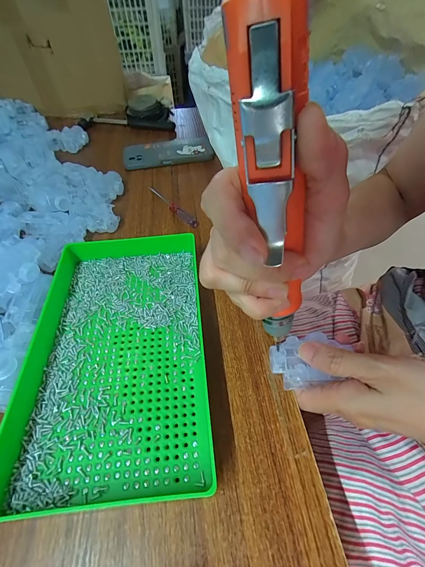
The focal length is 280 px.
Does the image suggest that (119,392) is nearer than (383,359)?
No

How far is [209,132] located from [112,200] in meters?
0.19

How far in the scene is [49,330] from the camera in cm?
27.1

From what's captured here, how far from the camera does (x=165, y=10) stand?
173.4cm

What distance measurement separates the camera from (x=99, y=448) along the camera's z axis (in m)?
0.21

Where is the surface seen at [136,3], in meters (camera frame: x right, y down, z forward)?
(-0.349, -1.290, 1.277)

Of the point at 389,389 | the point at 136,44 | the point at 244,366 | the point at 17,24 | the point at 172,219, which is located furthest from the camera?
the point at 136,44

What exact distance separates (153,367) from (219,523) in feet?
0.40

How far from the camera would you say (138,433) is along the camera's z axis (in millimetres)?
215

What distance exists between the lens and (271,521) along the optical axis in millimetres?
190

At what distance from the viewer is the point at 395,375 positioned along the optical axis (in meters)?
0.19

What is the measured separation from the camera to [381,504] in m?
0.27

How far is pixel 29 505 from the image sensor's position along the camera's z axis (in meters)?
0.18

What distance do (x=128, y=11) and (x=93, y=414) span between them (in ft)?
5.76

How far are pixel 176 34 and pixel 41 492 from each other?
2729mm

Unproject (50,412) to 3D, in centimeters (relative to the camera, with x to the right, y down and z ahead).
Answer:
(-13.1, 10.4, 22.4)

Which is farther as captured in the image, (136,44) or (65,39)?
(136,44)

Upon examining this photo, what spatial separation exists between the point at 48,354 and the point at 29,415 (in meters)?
0.05

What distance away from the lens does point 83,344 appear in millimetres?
263

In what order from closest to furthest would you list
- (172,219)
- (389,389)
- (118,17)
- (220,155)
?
1. (389,389)
2. (172,219)
3. (220,155)
4. (118,17)

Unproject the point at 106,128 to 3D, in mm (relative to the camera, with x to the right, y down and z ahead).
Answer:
(-227, -334, 595)

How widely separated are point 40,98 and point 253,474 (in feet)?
2.93

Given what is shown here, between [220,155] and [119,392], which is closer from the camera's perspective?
[119,392]
